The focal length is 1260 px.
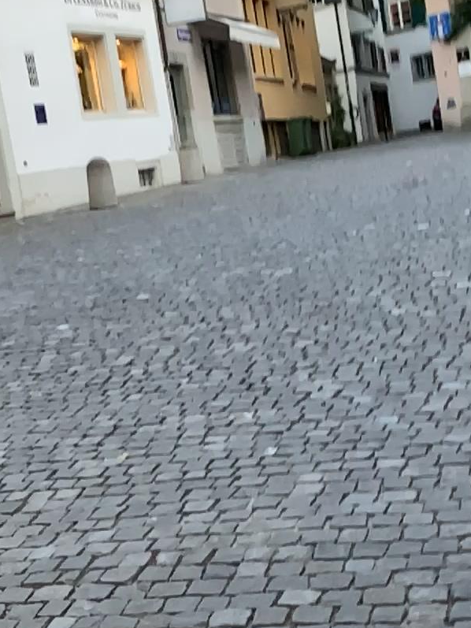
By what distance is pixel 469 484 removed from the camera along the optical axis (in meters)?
4.05

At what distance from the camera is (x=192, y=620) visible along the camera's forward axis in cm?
339

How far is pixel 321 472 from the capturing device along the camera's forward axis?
443cm

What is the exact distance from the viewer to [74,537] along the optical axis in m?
4.21
